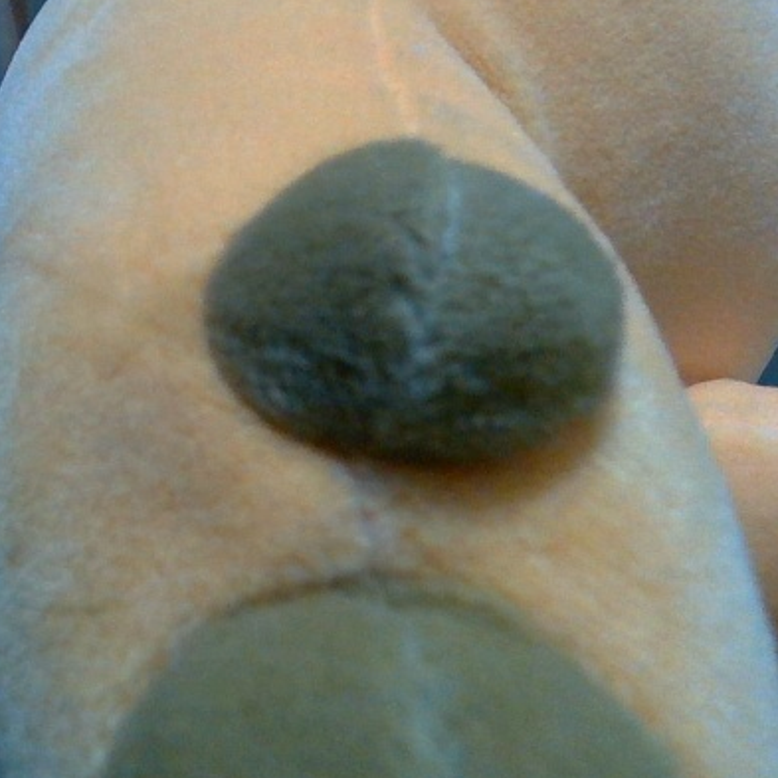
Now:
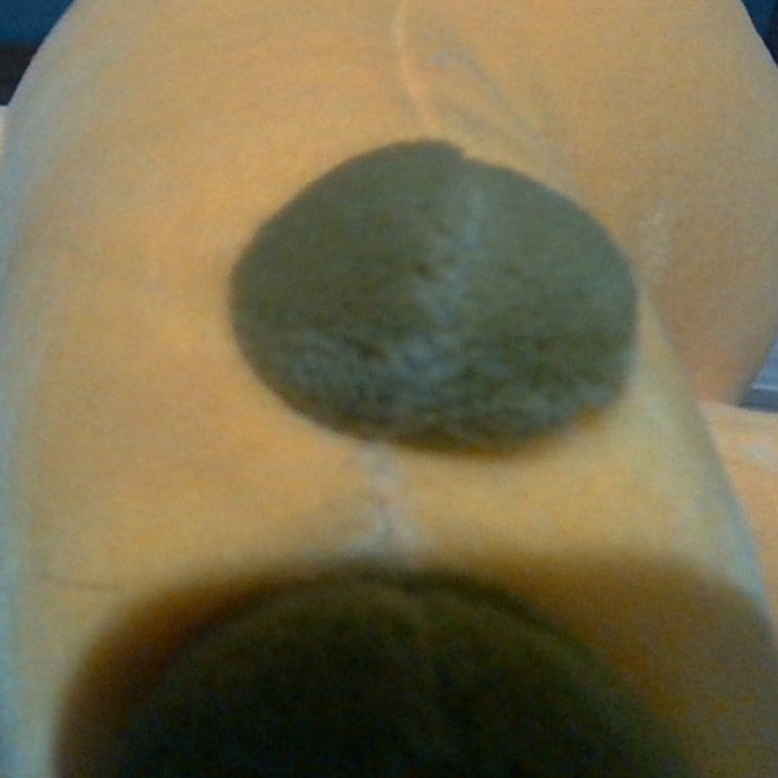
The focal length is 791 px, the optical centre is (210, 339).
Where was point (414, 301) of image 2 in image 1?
moved
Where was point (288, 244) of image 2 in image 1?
moved
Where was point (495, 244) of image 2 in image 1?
moved
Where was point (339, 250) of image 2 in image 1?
moved
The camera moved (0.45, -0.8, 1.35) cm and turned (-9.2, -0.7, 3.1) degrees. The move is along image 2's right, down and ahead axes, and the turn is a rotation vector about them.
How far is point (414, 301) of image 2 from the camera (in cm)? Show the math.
Match in image 1: it moved, so can't triangulate
Depth by eye: about 6.4 cm
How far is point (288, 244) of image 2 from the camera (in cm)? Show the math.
Match in image 1: it moved, so can't triangulate
Depth by eye: about 7.1 cm
